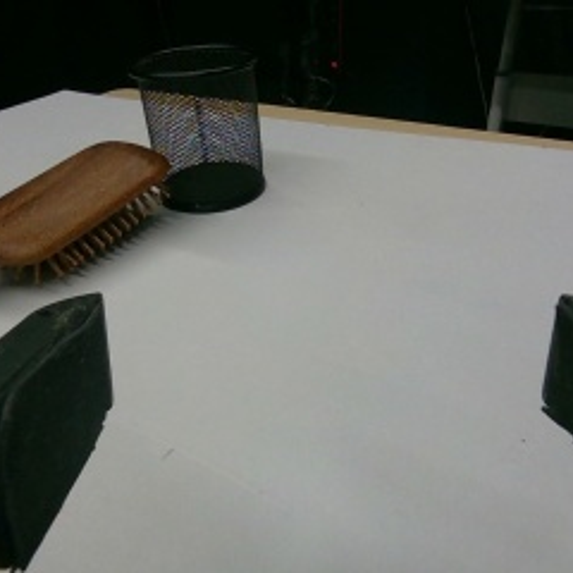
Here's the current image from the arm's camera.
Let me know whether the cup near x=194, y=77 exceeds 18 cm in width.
no
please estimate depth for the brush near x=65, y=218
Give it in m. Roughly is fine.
0.30 m
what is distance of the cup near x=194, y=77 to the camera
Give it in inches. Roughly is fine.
13 in
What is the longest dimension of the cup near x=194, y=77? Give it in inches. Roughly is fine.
5 in
